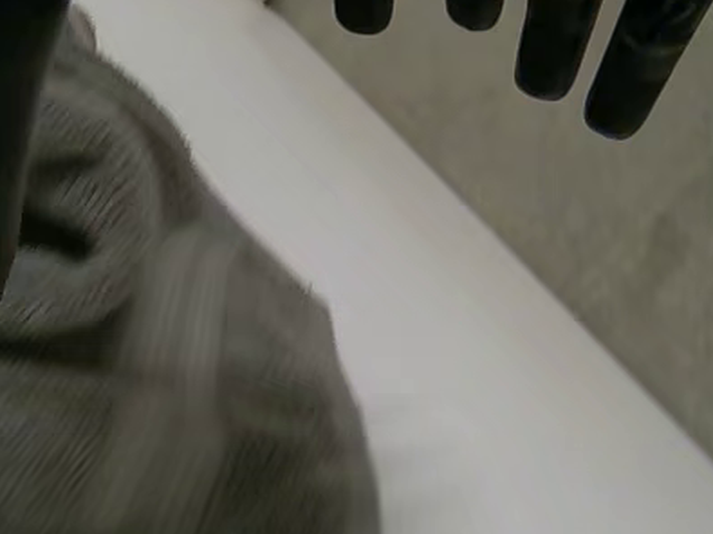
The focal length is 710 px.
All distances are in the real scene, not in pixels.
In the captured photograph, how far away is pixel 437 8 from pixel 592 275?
34.2 centimetres

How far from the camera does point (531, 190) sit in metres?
0.710

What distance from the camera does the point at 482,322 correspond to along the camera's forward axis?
53.5 centimetres

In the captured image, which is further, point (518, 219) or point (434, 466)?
point (518, 219)

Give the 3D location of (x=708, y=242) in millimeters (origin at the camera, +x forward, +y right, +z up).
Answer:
(606, 296, 20)

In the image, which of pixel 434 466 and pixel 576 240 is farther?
pixel 576 240

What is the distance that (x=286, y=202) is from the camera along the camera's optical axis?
0.495 meters

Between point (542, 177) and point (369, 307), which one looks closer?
point (369, 307)

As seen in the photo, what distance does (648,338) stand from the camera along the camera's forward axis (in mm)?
633

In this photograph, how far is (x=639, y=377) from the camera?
63.4 cm

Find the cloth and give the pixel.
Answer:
[183,457]

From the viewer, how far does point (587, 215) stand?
2.208 feet

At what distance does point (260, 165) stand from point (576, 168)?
32.2 centimetres

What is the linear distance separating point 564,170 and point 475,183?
0.097m

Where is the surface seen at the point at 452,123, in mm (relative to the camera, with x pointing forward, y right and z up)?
(773, 102, 154)

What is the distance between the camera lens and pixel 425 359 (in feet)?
1.447

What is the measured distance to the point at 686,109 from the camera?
2.040 ft

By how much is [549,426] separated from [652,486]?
0.100 metres
